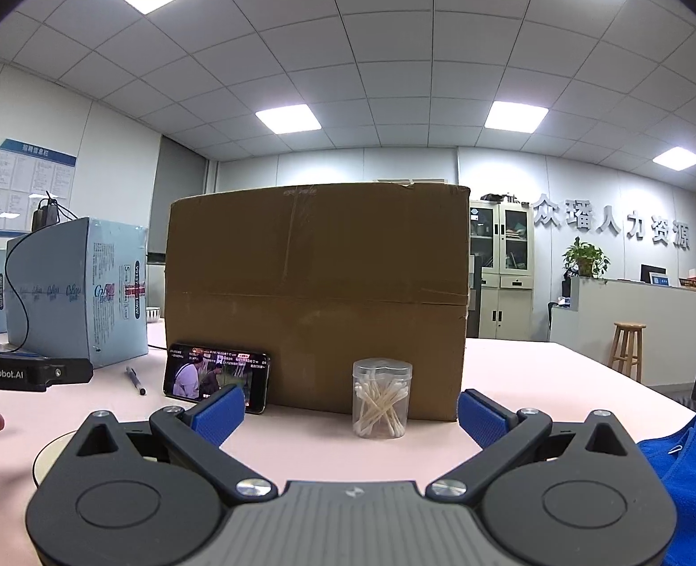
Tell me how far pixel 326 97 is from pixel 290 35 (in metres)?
1.00

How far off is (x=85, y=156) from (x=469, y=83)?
3.60m

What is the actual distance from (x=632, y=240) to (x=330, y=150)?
173.30 inches

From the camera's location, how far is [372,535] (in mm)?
41

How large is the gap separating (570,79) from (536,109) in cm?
64.2

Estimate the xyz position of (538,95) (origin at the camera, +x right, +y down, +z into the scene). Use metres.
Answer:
(1.741, -1.785, 2.365)

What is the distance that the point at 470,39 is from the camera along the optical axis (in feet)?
6.02

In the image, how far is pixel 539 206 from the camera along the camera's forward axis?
365.8 centimetres

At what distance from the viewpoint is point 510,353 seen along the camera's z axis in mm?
745

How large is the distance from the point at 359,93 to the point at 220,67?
1.30 m

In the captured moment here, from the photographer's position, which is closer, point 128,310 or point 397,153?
point 128,310

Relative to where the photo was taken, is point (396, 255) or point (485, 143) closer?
point (396, 255)

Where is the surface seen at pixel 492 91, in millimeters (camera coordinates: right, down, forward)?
(1310, -1798, 2497)

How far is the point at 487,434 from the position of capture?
100 millimetres

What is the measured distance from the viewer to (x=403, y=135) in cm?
375.2

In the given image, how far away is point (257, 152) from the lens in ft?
14.27

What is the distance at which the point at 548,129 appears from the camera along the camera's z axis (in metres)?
2.94

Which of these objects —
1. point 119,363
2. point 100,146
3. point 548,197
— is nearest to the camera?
point 119,363

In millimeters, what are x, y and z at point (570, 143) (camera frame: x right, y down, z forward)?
(2656, -1753, 3109)

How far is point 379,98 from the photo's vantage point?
291.3cm

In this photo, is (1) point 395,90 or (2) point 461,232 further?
(1) point 395,90

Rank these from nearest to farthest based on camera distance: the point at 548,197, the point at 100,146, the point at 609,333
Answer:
the point at 609,333, the point at 100,146, the point at 548,197

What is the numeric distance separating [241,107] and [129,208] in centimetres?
159.2
